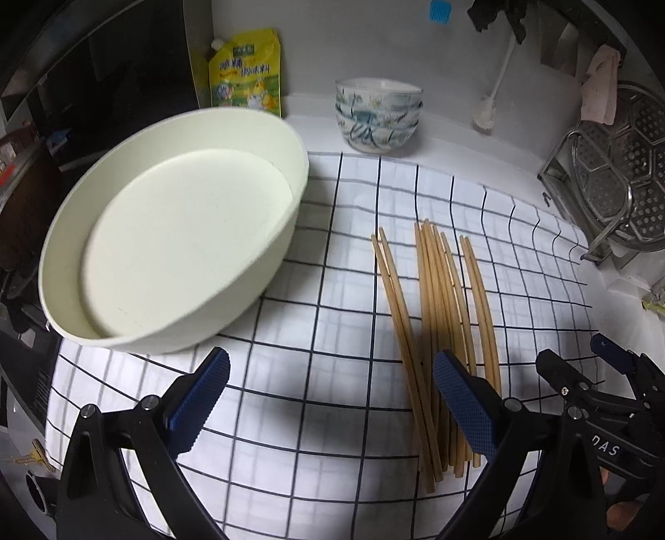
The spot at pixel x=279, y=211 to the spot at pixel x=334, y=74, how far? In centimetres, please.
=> About 28.8 cm.
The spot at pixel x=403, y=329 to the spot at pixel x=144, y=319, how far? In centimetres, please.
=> About 21.4 cm.
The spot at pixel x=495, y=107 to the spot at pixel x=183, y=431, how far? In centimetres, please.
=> About 54.6 cm.
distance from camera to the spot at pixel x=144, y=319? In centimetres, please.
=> About 16.3 cm.
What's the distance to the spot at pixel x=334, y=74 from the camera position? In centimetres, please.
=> About 31.4 cm.
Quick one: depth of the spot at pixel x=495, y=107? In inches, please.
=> About 12.0 in.
